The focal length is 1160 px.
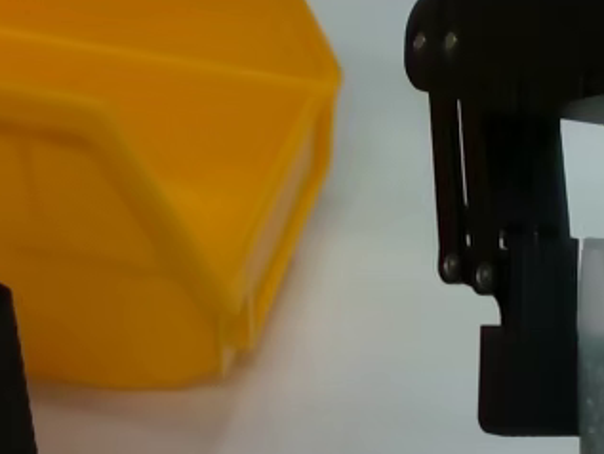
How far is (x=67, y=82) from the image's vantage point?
1.470 feet

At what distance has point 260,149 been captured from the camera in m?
0.44

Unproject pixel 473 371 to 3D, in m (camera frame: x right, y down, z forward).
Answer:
(0.058, 0.049, 0.394)

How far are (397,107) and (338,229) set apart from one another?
9.7cm

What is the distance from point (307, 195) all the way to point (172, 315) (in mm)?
94

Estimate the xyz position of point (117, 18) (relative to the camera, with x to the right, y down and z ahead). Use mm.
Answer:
(-68, -77, 430)

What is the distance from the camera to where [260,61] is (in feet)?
1.41

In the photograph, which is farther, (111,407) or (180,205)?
(180,205)

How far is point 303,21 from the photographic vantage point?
16.41 inches

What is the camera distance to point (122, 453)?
0.36 metres

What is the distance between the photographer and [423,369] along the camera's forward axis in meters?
0.39

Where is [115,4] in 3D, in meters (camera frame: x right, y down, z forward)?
(-0.068, -0.081, 0.427)

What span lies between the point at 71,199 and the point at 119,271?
0.03m

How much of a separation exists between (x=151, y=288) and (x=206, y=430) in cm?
5.7

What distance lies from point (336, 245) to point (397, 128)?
0.293 feet

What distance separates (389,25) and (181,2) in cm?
19.3

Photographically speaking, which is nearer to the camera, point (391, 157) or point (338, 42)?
point (391, 157)

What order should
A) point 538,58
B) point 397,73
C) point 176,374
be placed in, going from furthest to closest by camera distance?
point 397,73
point 176,374
point 538,58

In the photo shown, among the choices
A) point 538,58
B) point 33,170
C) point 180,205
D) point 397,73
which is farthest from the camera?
point 397,73

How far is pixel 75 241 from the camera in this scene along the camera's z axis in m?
0.33

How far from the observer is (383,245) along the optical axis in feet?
1.47

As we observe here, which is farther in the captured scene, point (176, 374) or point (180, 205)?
point (180, 205)

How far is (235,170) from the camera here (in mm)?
448
